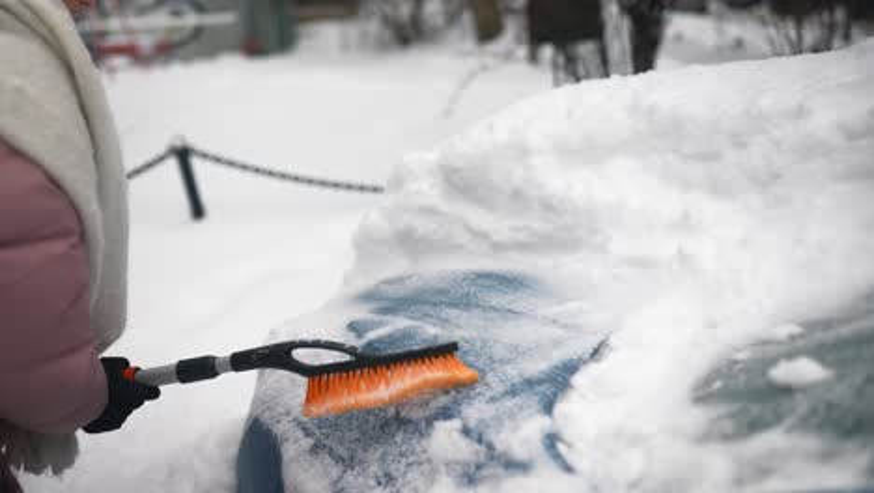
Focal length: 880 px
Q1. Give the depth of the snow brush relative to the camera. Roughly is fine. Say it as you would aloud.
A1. One hundred thirty-one centimetres.

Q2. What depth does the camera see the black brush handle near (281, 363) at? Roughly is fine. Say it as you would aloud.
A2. One hundred thirty-four centimetres.

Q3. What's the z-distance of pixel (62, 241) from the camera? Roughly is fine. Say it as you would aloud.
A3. One hundred seventeen centimetres.

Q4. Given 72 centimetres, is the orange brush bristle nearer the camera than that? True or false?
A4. False.

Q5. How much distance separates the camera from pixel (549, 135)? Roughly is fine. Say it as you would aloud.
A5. One hundred forty-five centimetres.

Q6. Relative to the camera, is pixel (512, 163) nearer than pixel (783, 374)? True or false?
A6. False.

